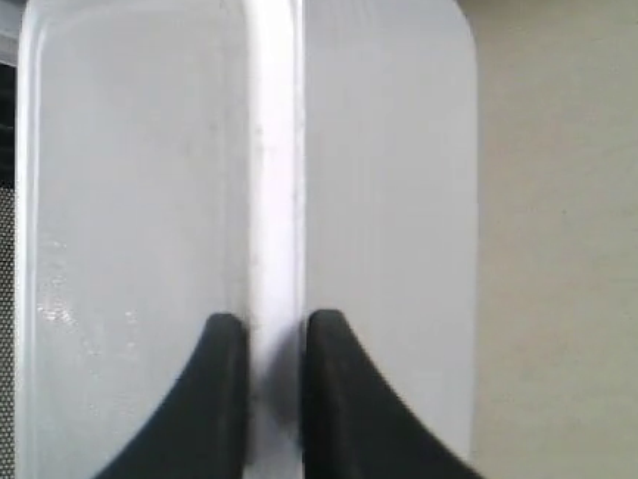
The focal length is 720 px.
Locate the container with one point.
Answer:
(162, 189)

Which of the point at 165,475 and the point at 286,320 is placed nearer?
the point at 165,475

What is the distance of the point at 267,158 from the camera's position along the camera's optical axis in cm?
11.5

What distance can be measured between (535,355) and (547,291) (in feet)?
0.079

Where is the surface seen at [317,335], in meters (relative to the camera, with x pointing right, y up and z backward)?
(0.000, -0.014, -0.108)

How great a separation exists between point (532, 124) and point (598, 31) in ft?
0.136

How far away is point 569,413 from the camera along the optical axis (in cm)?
26.8

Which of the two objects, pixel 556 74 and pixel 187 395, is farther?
pixel 556 74

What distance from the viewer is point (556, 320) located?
0.900 feet

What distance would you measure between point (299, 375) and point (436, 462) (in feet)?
0.133

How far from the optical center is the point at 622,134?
0.266 meters

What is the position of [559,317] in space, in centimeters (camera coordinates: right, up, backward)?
(8.6, -2.8, -27.4)

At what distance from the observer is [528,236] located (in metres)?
0.286

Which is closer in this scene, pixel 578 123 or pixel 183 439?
pixel 183 439

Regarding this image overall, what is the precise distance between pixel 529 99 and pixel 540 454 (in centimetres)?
13.3

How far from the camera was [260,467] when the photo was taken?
0.370 ft

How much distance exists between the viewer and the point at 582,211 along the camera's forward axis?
27.2 centimetres

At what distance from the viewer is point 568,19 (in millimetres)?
286
